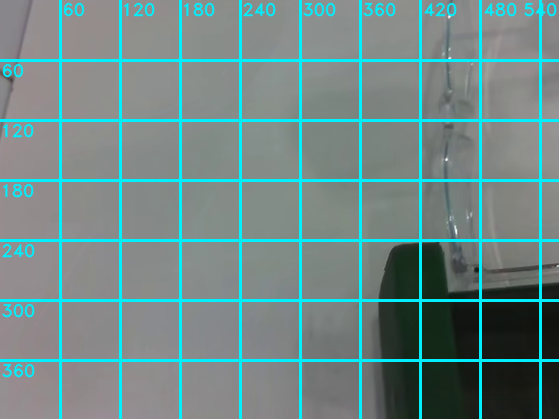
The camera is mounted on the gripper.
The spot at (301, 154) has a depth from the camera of 12.4 inches.
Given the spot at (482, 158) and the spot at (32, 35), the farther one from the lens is the spot at (32, 35).
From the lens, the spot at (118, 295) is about 13.0 inches away.
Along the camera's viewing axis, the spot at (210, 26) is 14.6 inches out.
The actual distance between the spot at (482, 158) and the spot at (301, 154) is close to 3.6 inches.
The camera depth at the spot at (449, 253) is 10.6 inches.
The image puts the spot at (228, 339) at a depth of 11.6 inches.
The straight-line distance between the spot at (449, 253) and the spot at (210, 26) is 8.1 inches.
